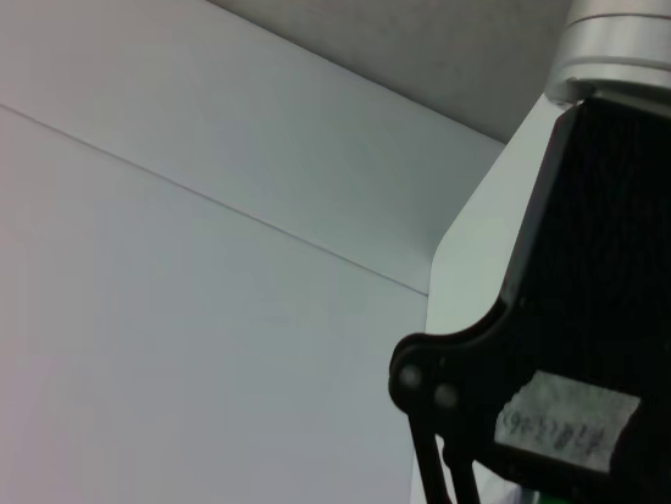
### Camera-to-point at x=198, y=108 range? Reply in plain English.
The scene depth at the point at x=198, y=108 is 29.2 inches.

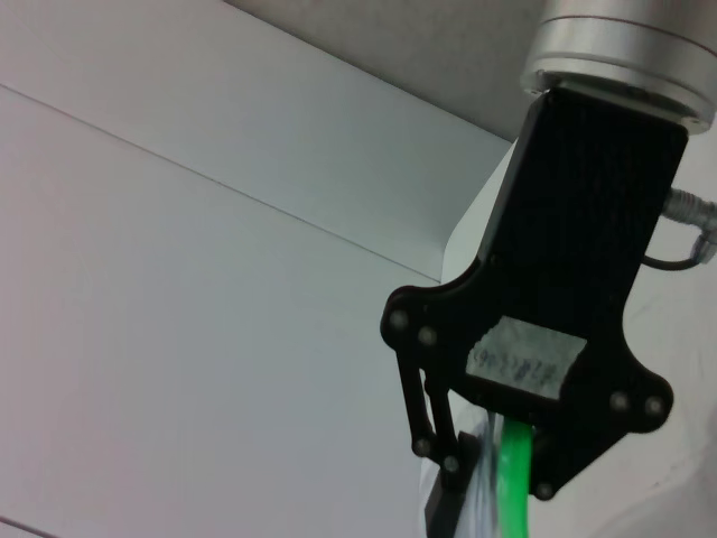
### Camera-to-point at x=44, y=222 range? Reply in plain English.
The scene depth at the point at x=44, y=222 is 21.5 inches.

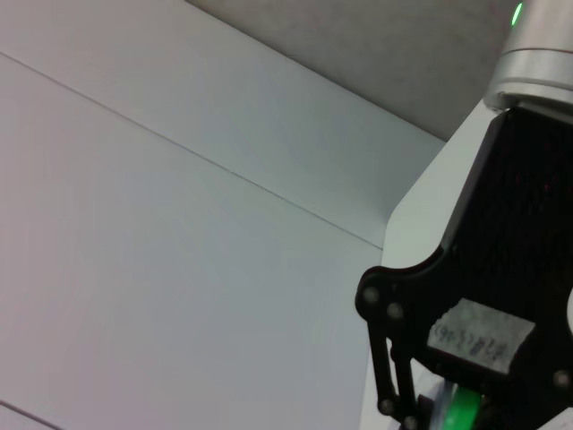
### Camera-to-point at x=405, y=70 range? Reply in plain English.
The scene depth at the point at x=405, y=70 is 34.6 inches.

